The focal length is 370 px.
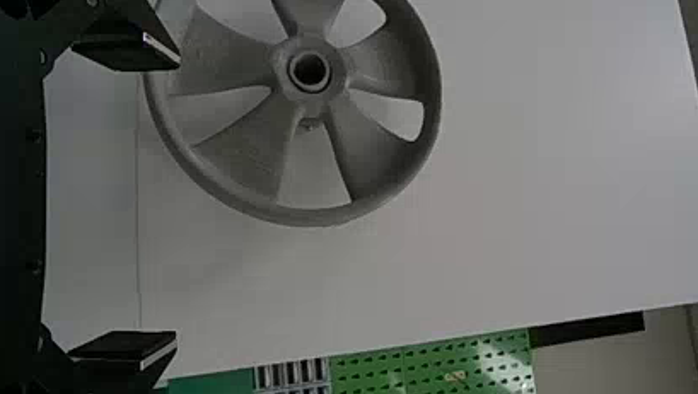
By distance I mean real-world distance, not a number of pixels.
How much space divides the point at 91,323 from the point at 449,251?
0.41 meters

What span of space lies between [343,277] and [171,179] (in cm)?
22.8

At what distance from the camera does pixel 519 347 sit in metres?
1.31

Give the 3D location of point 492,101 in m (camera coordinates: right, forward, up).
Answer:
(0.191, 0.489, 0.128)

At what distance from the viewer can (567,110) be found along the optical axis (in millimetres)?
503

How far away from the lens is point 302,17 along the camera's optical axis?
36.2 cm

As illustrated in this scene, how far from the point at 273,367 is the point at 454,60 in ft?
3.15

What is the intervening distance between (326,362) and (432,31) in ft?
3.11

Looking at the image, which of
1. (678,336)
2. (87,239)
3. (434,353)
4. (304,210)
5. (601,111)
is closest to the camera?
(304,210)

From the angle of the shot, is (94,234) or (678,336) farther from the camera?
(678,336)

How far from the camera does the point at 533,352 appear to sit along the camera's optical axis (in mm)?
1379

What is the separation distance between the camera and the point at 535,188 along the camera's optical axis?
48.2 centimetres

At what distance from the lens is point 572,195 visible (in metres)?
0.49

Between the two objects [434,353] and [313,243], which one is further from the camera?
[434,353]

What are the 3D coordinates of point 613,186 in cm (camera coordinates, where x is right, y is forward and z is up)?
(36.6, 49.9, 1.4)

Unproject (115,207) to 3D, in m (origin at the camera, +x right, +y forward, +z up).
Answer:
(-0.261, 0.413, -0.012)

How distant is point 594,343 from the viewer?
1.42 meters

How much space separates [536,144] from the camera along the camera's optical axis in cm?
49.0

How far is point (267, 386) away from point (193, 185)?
842 mm

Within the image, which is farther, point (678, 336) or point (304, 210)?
point (678, 336)

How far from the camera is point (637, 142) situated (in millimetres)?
513

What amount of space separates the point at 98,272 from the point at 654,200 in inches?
28.15

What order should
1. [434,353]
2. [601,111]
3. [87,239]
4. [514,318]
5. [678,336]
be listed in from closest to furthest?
[87,239], [514,318], [601,111], [434,353], [678,336]
